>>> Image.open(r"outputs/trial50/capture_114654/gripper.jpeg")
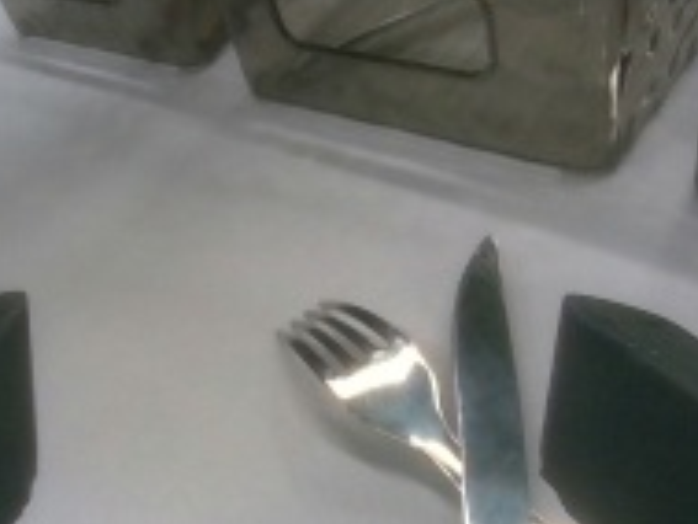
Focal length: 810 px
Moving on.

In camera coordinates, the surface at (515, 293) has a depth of 23.7 cm.
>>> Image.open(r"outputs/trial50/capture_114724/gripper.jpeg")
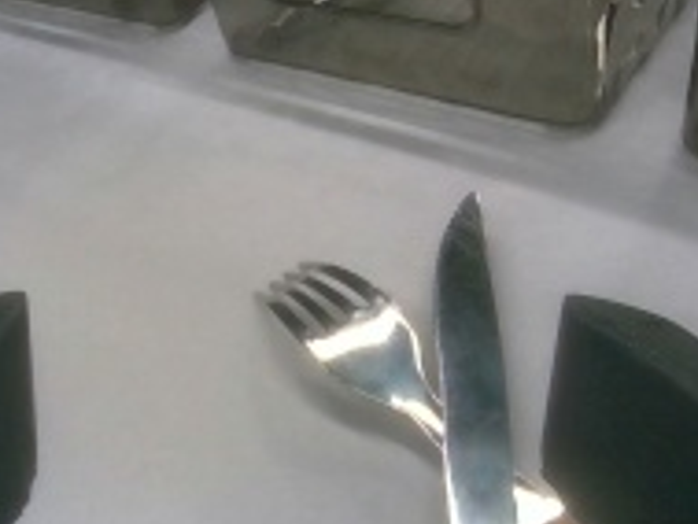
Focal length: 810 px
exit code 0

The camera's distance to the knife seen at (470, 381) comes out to 19.2 cm.
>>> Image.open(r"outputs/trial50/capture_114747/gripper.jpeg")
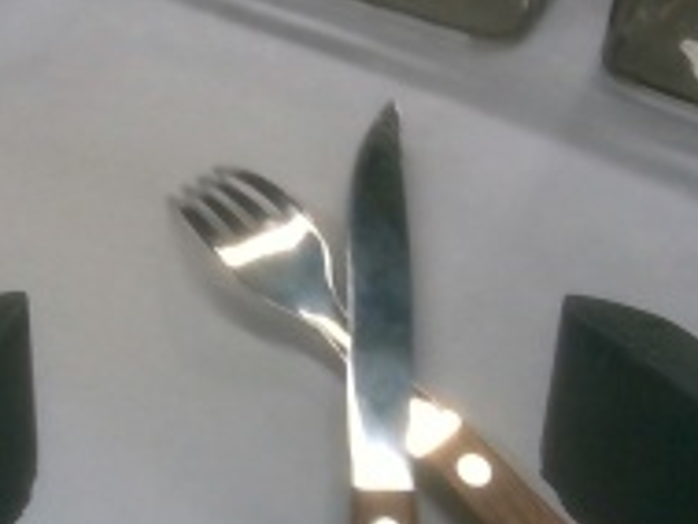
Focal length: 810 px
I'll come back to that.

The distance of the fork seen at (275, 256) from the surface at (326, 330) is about 2.3 cm.
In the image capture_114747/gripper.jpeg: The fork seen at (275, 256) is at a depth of 19.7 cm.
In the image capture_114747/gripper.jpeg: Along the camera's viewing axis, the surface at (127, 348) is 19.9 cm out.
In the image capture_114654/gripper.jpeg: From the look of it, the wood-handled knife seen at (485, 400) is 20.1 cm from the camera.
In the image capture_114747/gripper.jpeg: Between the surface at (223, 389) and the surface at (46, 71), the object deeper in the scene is the surface at (46, 71).
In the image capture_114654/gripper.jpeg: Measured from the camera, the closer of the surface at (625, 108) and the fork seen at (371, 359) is the fork seen at (371, 359).
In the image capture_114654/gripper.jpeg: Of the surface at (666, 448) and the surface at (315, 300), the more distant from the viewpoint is the surface at (315, 300).
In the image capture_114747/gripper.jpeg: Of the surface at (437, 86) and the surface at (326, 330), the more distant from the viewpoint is the surface at (437, 86).
